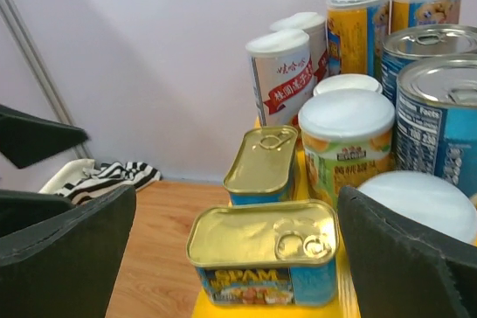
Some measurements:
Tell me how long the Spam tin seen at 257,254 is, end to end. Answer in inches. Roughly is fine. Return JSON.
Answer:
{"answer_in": 4}
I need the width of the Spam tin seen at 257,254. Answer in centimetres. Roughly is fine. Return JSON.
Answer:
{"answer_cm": 7}
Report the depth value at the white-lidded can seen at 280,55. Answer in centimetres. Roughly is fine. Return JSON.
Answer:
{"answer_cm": 33}
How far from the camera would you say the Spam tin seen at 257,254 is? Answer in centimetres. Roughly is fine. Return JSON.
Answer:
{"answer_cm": 21}
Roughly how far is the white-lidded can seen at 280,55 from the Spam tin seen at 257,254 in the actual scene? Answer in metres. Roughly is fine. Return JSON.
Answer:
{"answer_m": 0.19}
